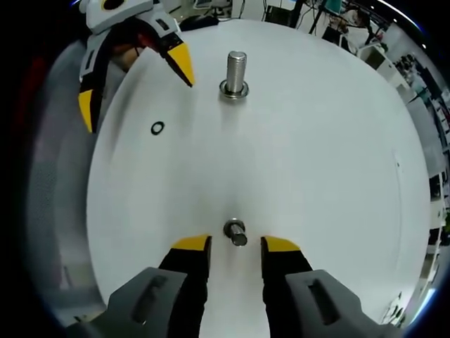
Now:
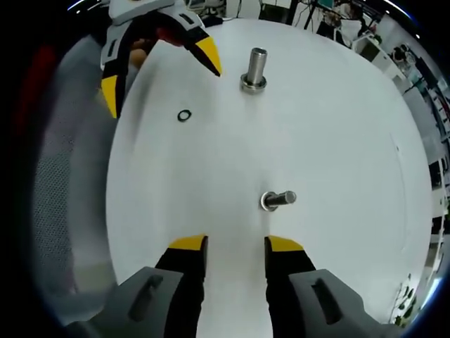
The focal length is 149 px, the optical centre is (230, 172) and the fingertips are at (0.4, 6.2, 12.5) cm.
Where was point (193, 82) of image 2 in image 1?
[172, 90]
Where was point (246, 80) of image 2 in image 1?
[225, 89]
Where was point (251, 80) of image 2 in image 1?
[230, 89]
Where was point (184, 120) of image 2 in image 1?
[157, 133]
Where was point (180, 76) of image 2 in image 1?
[161, 83]
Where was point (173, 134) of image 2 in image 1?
[146, 148]
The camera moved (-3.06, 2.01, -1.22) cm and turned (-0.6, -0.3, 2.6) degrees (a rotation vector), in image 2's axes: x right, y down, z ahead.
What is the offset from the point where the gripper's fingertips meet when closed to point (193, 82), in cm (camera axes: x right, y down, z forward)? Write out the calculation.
Match in image 1: (172, 90)
Lens distortion: too large to triangulate
Estimated depth ≈ 19.3 cm
Right of the camera ≈ -5.6 cm
Down from the camera ≈ -13.8 cm
From the fingertips = (right, down, depth) - fingertips = (-5.6, -13.8, 19.3) - (0.4, 6.2, 12.5) = (-6.0, -20.0, 6.8) cm
Would closing now pinch that exact spot? no
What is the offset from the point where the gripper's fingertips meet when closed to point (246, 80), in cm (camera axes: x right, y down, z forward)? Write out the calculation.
Match in image 1: (225, 89)
Lens distortion: too large to triangulate
Estimated depth ≈ 17.4 cm
Right of the camera ≈ 2.2 cm
Down from the camera ≈ -12.4 cm
From the fingertips = (right, down, depth) - fingertips = (2.2, -12.4, 17.4) - (0.4, 6.2, 12.5) = (1.8, -18.6, 4.9) cm
Would closing now pinch that exact spot? no
